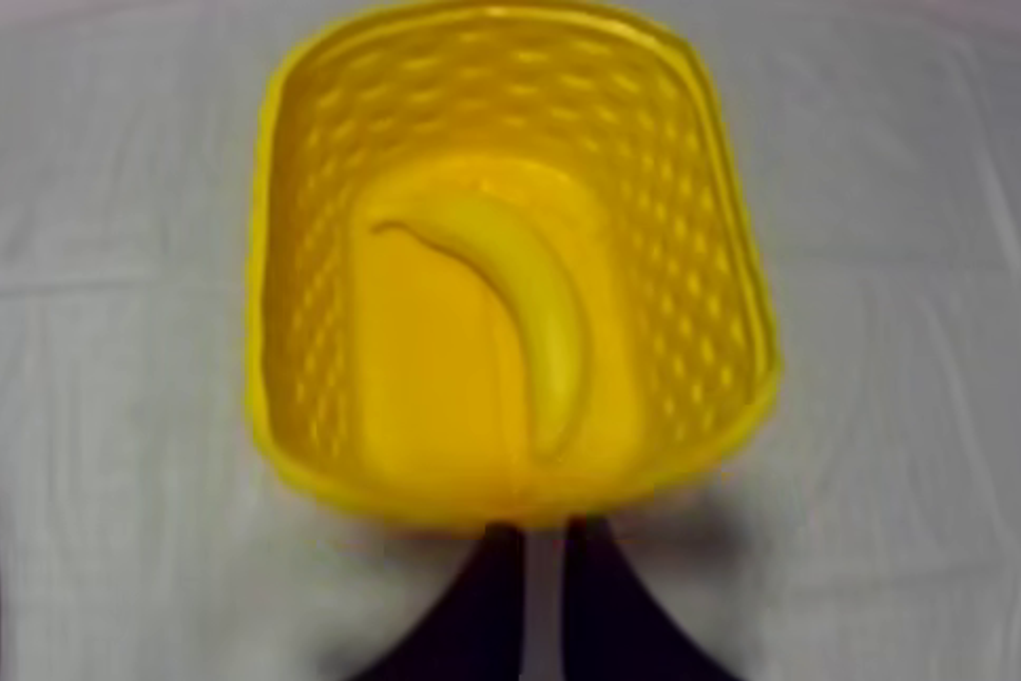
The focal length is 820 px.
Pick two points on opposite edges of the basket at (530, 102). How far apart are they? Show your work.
True size ≈ 17.9 cm
Edge pixels: (249, 265), (758, 265)
Apparent size = 758 - 249 = 509 px
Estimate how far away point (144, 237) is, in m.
0.370
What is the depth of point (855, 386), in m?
0.395
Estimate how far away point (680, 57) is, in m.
0.322
